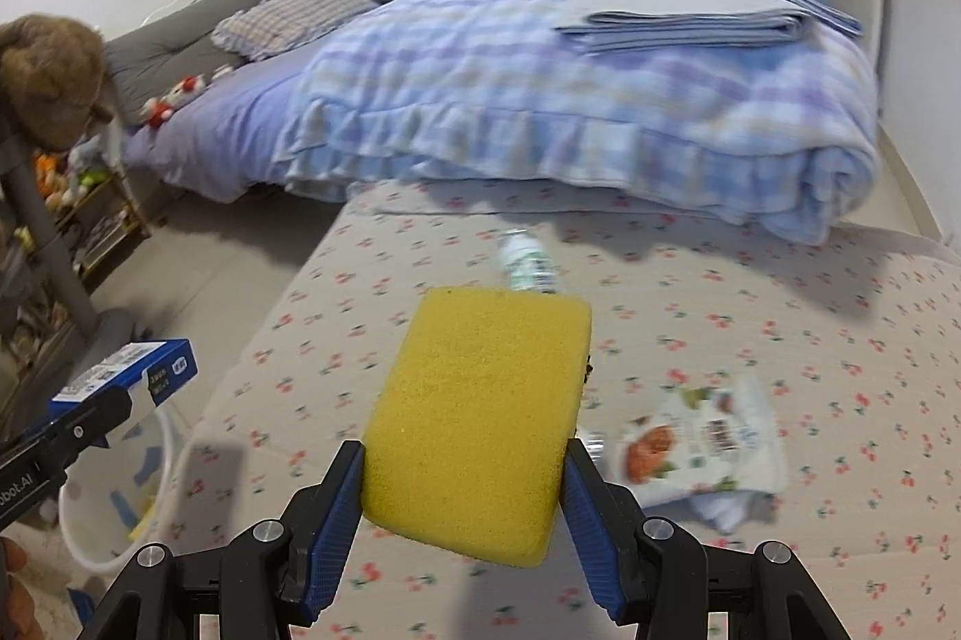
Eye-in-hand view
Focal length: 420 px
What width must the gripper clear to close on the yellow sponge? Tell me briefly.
Somewhere near 0.06 metres.

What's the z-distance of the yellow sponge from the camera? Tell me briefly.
About 0.12 metres.

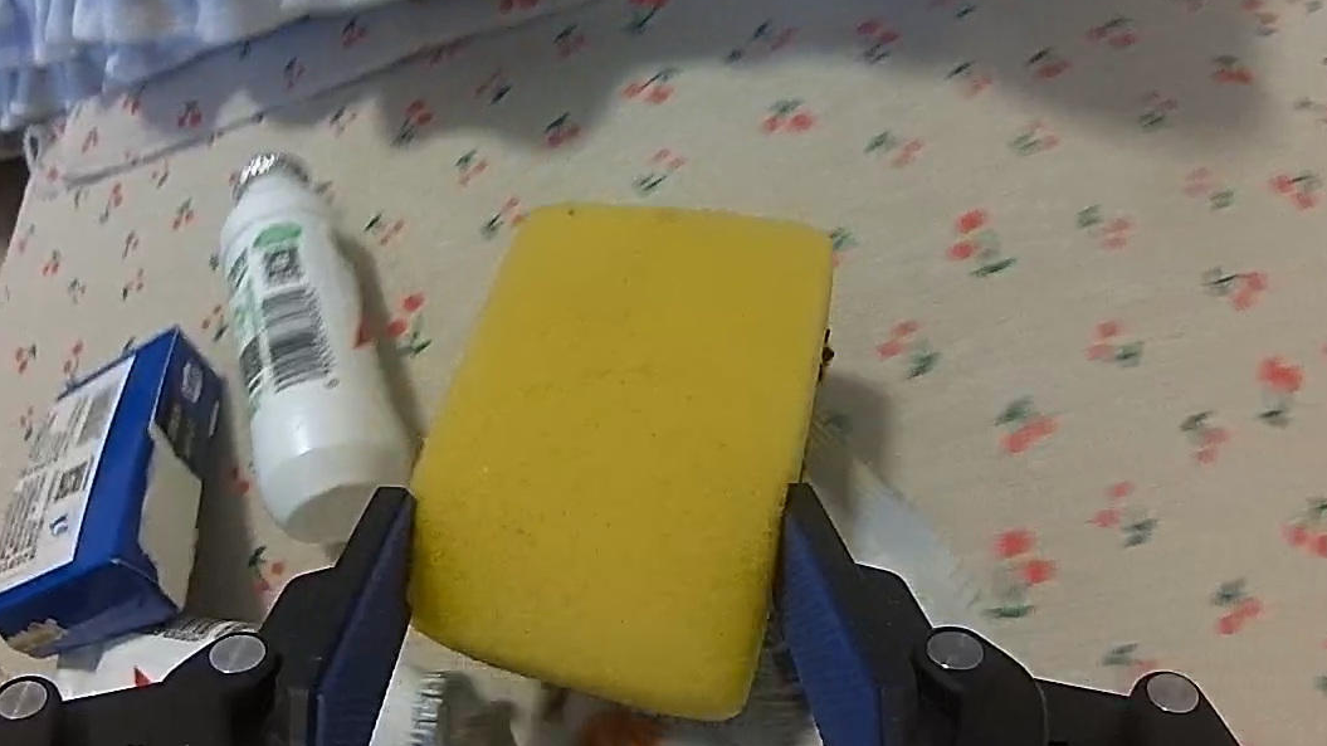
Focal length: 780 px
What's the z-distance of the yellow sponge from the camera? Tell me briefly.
About 0.12 metres.

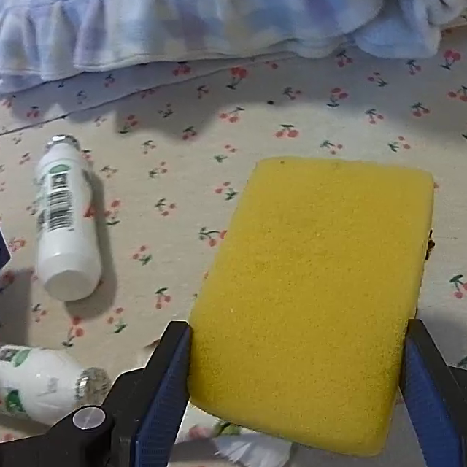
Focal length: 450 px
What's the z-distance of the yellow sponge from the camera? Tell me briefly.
About 0.12 metres.

